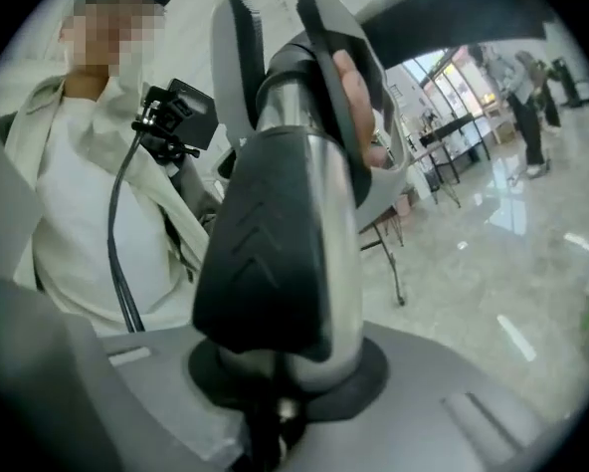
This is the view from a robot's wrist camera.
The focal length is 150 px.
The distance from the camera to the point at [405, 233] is 157 centimeters.
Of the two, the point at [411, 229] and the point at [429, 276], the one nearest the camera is the point at [429, 276].
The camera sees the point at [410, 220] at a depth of 173 centimeters.
